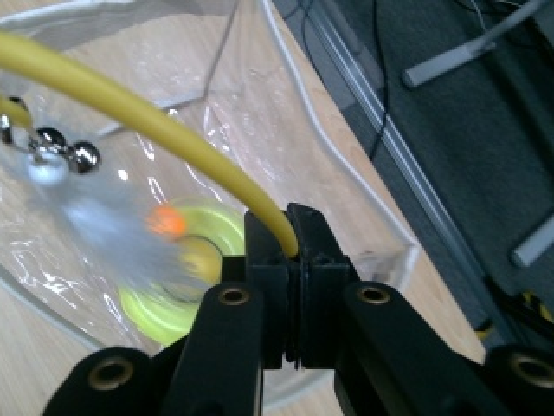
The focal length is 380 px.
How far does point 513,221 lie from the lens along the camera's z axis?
4.862 feet

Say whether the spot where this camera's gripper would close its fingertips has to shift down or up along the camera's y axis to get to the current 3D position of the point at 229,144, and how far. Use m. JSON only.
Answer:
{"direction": "up", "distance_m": 0.079}

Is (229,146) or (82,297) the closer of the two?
(82,297)

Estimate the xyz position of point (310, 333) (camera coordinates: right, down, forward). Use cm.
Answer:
(0.7, 2.7, 8.3)

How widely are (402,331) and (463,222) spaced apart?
148.5cm

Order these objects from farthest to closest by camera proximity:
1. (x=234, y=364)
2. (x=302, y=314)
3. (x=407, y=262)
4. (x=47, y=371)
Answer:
(x=47, y=371) → (x=407, y=262) → (x=302, y=314) → (x=234, y=364)

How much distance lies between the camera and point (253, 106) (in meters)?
0.452

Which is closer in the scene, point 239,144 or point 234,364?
point 234,364

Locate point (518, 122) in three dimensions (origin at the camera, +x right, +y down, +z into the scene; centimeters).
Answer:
(97.8, -34.9, 159.2)

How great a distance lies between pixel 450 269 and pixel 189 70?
121.4 centimetres

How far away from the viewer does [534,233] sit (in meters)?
1.472

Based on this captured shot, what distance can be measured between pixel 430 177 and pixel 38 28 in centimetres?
136.7

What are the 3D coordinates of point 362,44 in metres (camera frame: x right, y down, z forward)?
(0.312, -0.601, 1.401)

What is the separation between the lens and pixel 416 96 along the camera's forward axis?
143.6 centimetres

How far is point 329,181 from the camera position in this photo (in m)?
0.470

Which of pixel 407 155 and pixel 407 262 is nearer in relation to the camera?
pixel 407 262

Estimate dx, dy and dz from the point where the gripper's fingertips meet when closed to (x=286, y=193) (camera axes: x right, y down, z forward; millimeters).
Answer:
(10, -24, 334)

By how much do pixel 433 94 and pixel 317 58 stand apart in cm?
48.1

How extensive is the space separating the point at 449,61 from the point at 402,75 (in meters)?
0.206

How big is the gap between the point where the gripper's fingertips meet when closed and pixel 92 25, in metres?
0.197

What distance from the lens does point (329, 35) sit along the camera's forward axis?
4.464 feet

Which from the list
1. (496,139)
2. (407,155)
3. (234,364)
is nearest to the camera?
(234,364)

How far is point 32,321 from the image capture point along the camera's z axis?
33.0cm

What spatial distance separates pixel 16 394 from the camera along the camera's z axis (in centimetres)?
31.5

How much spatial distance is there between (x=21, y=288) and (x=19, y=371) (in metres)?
0.073

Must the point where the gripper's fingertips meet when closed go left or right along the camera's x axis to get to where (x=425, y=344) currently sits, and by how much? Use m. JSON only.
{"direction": "right", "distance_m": 0.023}

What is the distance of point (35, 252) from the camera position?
341mm
